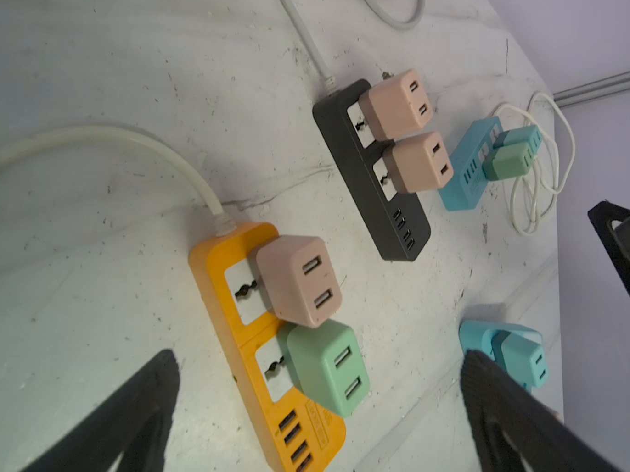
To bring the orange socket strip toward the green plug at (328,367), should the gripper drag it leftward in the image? no
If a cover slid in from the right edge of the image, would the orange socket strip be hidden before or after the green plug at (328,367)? after
